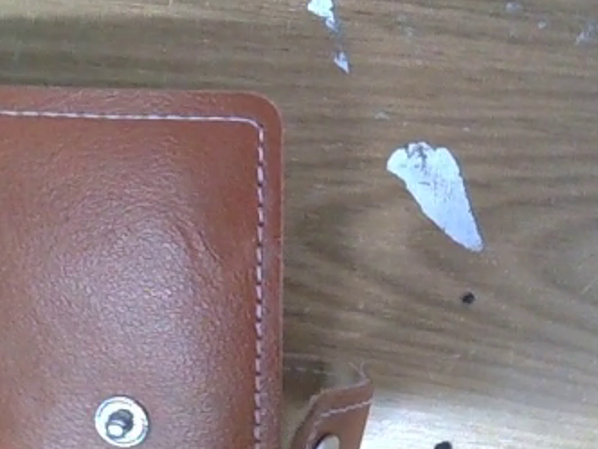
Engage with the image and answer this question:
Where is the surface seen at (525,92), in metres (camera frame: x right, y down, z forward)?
(0.039, -0.023, 0.121)

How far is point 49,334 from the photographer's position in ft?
0.371

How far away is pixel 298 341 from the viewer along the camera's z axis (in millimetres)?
130

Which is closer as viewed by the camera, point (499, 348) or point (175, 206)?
point (175, 206)

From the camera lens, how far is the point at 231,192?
0.345 feet

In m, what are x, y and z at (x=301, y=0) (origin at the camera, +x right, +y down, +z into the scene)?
(0.001, -0.038, 0.122)

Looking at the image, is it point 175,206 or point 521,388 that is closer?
point 175,206

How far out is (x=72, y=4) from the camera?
125 mm

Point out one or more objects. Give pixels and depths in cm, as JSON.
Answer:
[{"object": "table", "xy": [580, 89], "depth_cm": 12.0}]

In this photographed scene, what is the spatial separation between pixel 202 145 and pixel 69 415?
1.94 inches

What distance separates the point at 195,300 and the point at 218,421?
20mm

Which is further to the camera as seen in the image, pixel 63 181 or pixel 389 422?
pixel 389 422

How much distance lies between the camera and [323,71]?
0.123m

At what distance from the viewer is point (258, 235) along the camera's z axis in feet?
0.348

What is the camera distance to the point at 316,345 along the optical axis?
130 mm

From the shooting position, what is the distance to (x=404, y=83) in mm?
122

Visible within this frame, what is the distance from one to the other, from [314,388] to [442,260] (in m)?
0.034
